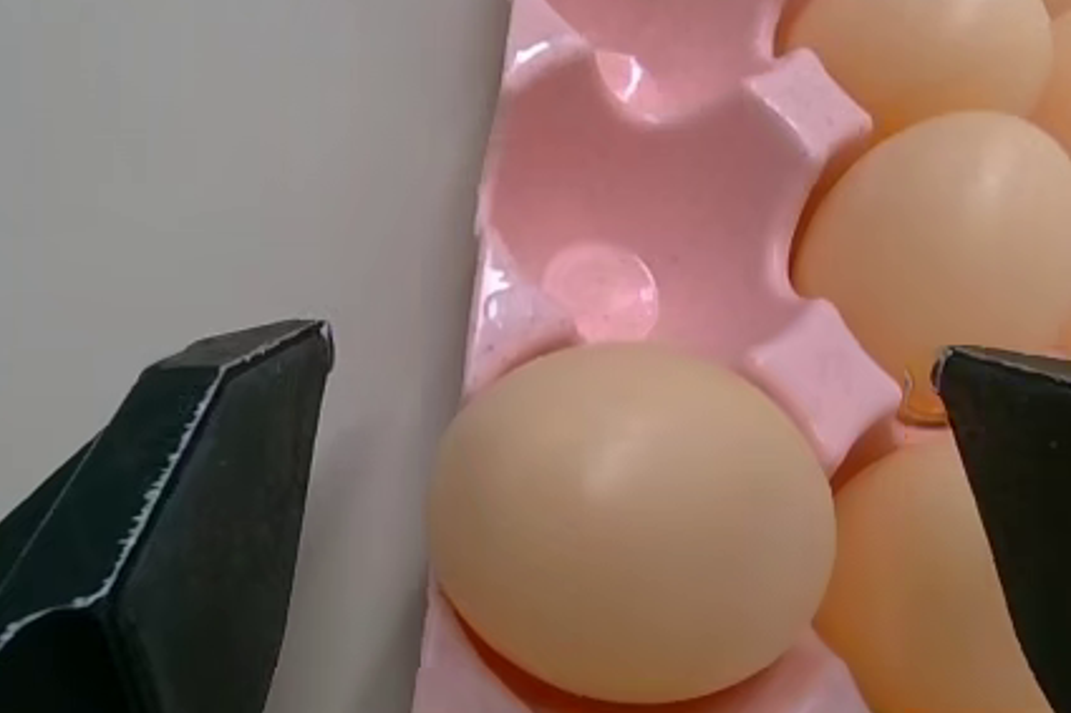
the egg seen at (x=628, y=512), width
Around 4.3 centimetres, I'd say.

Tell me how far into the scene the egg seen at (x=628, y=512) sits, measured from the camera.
Depth: 9.7 centimetres.

